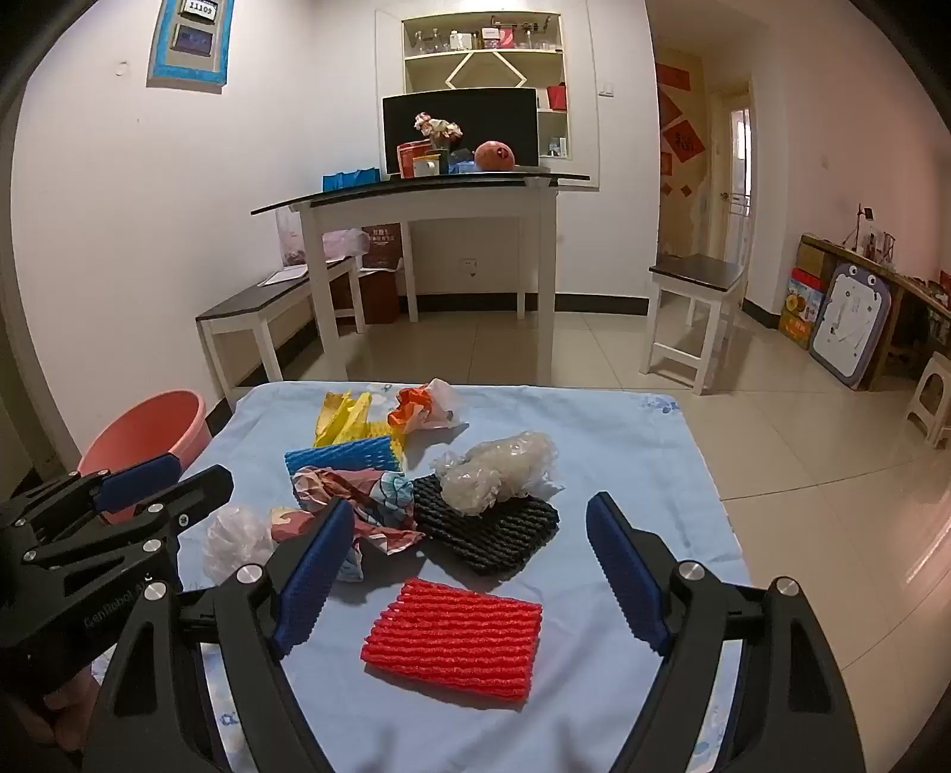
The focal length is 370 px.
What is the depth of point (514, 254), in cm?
191.2
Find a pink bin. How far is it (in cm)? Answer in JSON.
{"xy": [166, 422], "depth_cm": 40.2}
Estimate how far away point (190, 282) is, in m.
0.94
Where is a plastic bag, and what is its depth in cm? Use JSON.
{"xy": [497, 471], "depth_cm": 23.8}
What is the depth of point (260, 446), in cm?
34.8
